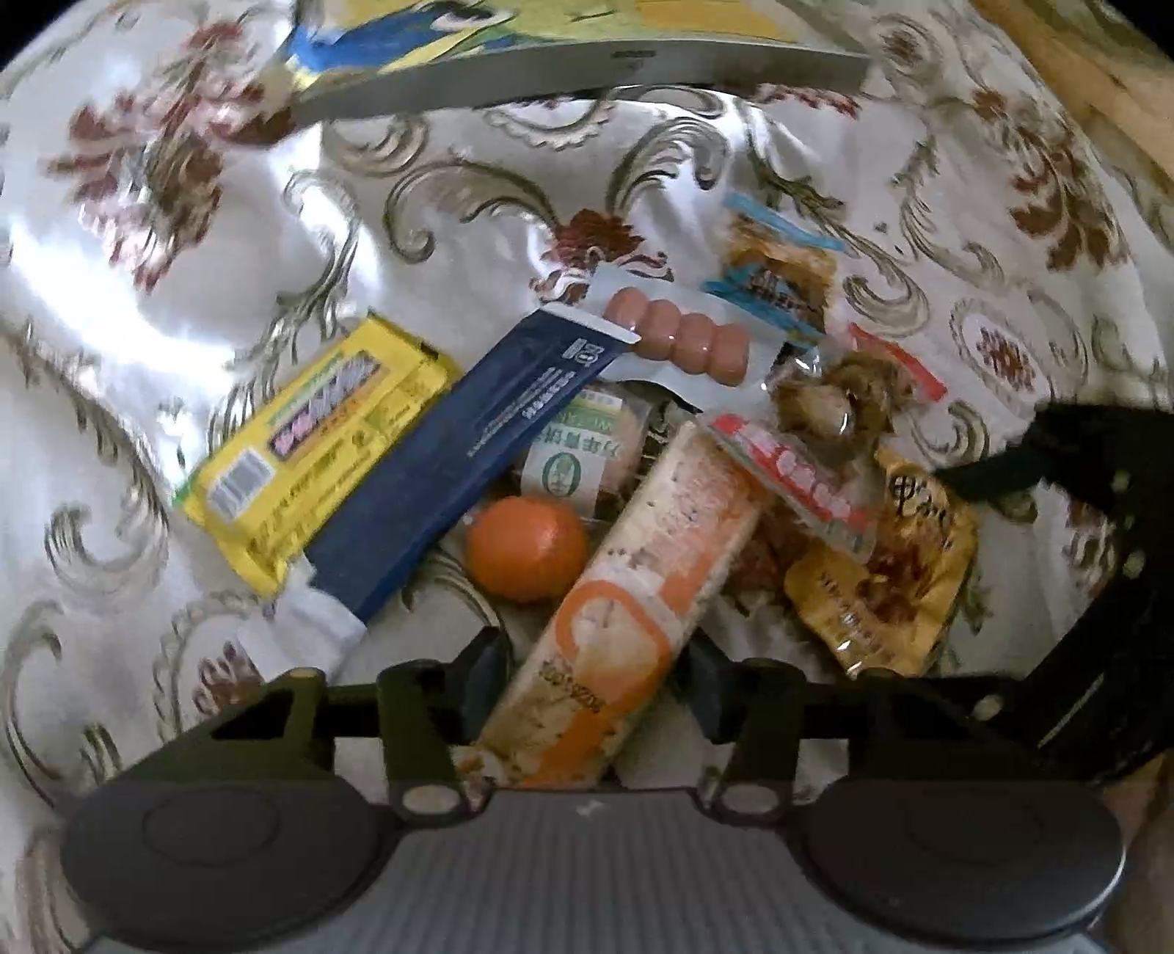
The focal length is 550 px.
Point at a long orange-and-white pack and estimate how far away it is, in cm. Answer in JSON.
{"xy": [646, 557], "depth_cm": 14.4}
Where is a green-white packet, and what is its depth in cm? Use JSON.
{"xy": [579, 456], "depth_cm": 17.9}
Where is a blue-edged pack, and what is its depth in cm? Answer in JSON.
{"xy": [777, 271], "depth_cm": 23.2}
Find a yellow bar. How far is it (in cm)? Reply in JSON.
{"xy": [316, 456], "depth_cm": 16.8}
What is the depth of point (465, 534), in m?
0.171
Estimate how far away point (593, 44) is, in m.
0.193
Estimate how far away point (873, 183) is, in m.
0.259
